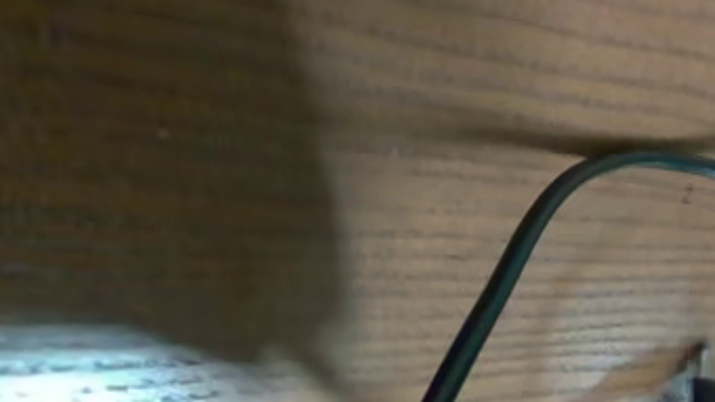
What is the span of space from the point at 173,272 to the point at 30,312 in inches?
0.73

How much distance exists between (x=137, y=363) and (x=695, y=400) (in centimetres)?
13.4

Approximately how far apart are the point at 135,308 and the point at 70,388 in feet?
0.048

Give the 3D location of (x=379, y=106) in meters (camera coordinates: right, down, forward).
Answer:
(0.003, -0.013, 0.098)

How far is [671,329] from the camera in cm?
15.2

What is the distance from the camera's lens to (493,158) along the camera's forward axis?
0.111m

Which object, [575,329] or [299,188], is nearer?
[299,188]

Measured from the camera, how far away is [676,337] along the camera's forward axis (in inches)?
6.07

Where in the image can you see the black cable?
[501,283]

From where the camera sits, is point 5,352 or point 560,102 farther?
point 560,102

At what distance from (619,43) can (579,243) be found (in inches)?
1.42

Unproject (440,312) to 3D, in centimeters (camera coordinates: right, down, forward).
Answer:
(1.4, 1.9, 11.8)

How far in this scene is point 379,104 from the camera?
0.322 ft

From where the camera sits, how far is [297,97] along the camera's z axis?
0.092m

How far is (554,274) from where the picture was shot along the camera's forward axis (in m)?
0.127

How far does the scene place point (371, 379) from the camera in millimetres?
116

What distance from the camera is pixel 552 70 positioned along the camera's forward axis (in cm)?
11.0
